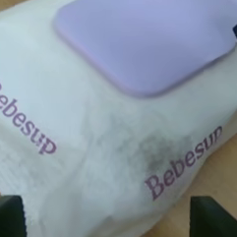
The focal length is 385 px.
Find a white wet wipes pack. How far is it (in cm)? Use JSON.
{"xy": [83, 125], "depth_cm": 15.5}
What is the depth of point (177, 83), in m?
0.17
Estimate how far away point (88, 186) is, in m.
0.14
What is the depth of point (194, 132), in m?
0.17
